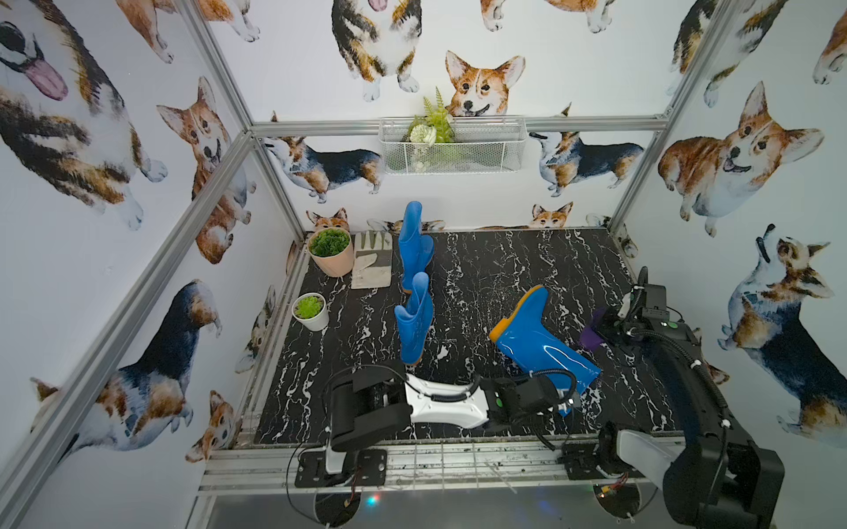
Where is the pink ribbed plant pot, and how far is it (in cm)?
(331, 249), 104.3 cm
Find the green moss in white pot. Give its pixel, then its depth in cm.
(309, 307), 91.0 cm
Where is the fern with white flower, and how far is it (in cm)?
(434, 126), 83.6 cm
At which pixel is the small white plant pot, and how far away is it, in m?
(310, 308), 0.913 m
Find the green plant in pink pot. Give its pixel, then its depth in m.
(324, 243), 1.040 m
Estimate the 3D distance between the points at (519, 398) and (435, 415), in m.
0.188
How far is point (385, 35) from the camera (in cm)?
78.9
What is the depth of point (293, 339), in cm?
96.9
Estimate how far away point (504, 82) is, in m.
0.881
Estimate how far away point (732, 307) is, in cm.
78.4
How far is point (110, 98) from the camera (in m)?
0.551
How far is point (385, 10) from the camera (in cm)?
75.3
